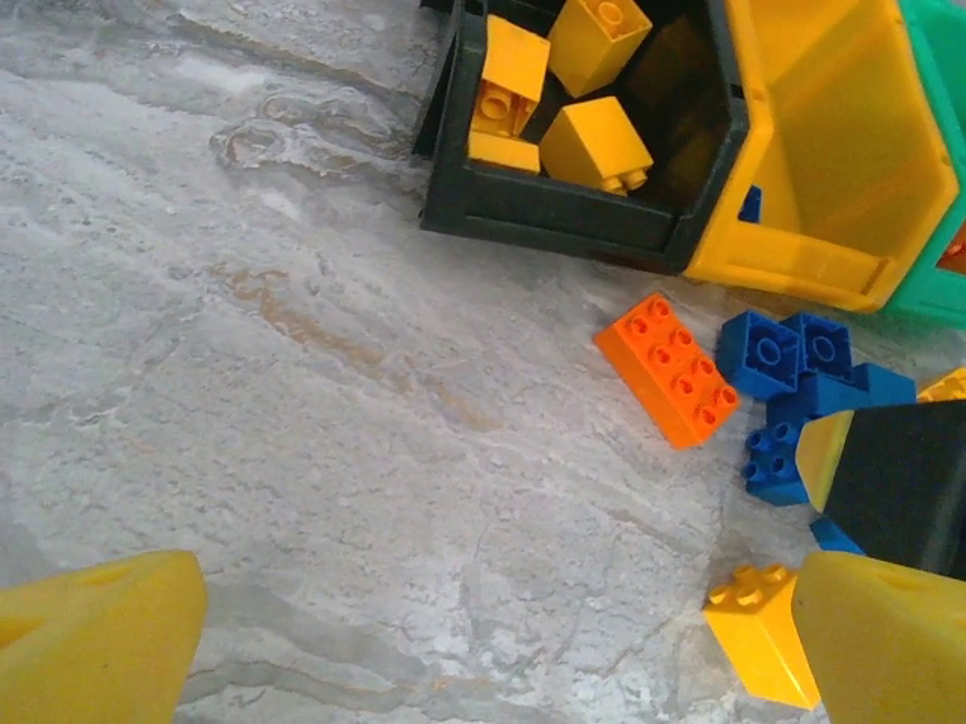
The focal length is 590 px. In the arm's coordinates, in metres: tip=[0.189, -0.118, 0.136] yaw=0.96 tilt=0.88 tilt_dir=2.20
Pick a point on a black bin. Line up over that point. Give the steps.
Black bin: pixel (562, 227)
Going straight down, the gripper lands at: (368, 589)
Gap right in the image ~ 0.063 m
Gap up in the image ~ 0.139 m
Image right, in the arm's axes = (cos(yaw), sin(yaw)) = (cos(0.96), sin(0.96)) = (0.574, 0.819)
Image up, in the arm's axes = (-sin(yaw), cos(yaw)) = (-0.819, 0.574)
Move = gap right * image right + gap up * image up = 0.063 * (0.574, 0.819) + 0.139 * (-0.819, 0.574) = (-0.078, 0.131) m
New position = tip + move = (0.189, -0.118) + (-0.078, 0.131) = (0.111, 0.013) m
Length of the move = sqrt((-0.078)**2 + 0.131**2) = 0.152 m
Lined up already (within 0.02 m)? 0.152 >= 0.02, so no
